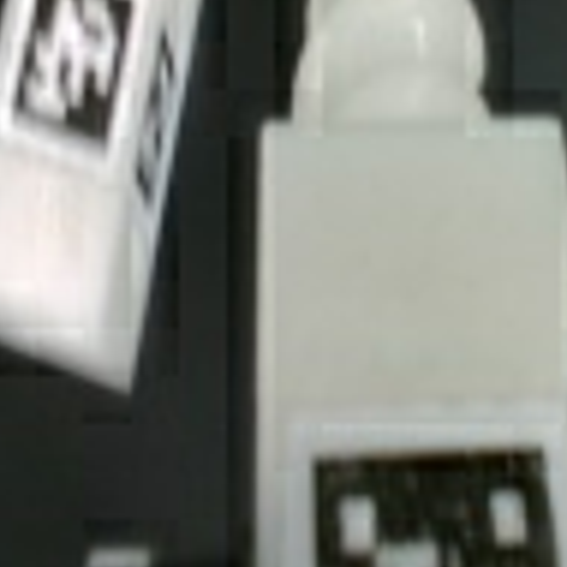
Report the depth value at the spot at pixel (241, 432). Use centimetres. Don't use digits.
twenty-one centimetres
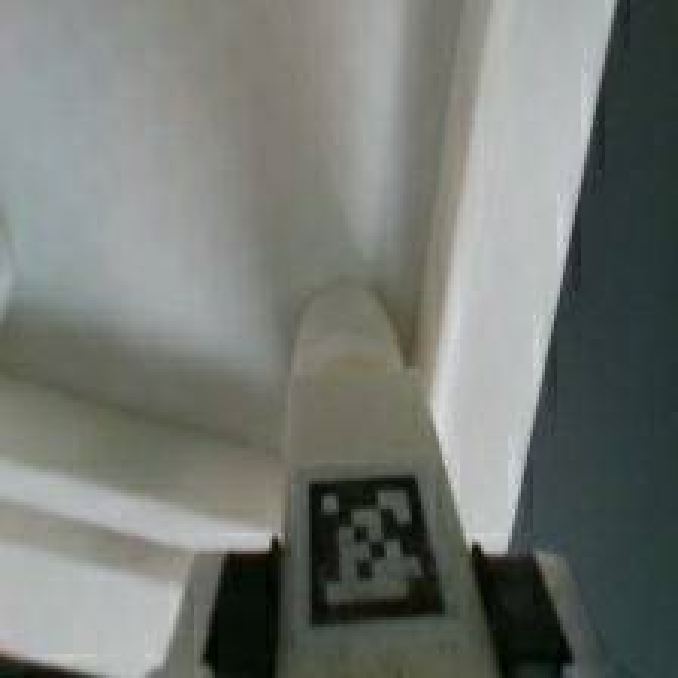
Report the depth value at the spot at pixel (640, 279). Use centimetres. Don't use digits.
fifteen centimetres
